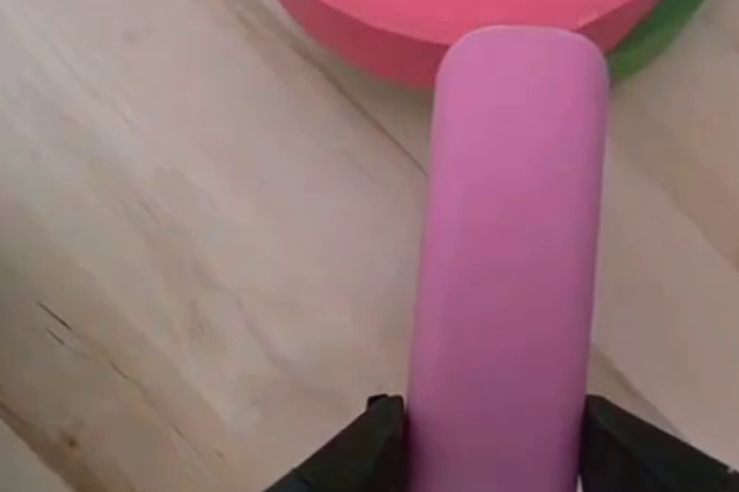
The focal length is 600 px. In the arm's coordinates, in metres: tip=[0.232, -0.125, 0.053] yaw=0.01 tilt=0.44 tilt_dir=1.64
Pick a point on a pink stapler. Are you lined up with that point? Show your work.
Pink stapler: at (504, 264)
Going straight down, the gripper lands at: (497, 428)
Error right in the picture ≈ 0.000 m
Error up in the picture ≈ 0.028 m
Picture right, in the arm's axes = (cos(yaw), sin(yaw)) = (cos(0.01), sin(0.01)) = (1.000, 0.010)
Picture up, in the arm's axes = (-sin(yaw), cos(yaw)) = (-0.010, 1.000)
Move = error right × picture right + error up × picture up = 0.000 × (1.000, 0.010) + 0.028 × (-0.010, 1.000) = (0.000, 0.028) m
New position = tip + move = (0.232, -0.125) + (0.000, 0.028) = (0.232, -0.097) m
Length of the move = √(0.000² + 0.028²) = 0.028 m
Lined up (within 0.02 m)? 0.028 ≥ 0.02, so no
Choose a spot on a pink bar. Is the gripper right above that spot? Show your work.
Pink bar: at (504, 303)
Going straight down, the gripper lands at: (497, 428)
Error right in the picture ≈ 0.000 m
Error up in the picture ≈ 0.022 m
Picture right, in the arm's axes = (cos(yaw), sin(yaw)) = (cos(0.01), sin(0.01)) = (1.000, 0.010)
Picture up, in the arm's axes = (-sin(yaw), cos(yaw)) = (-0.010, 1.000)
Move = error right × picture right + error up × picture up = 0.000 × (1.000, 0.010) + 0.022 × (-0.010, 1.000) = (0.000, 0.022) m
New position = tip + move = (0.232, -0.125) + (0.000, 0.022) = (0.232, -0.103) m
Length of the move = √(0.000² + 0.022²) = 0.022 m
Lined up (within 0.02 m)? 0.022 ≥ 0.02, so no
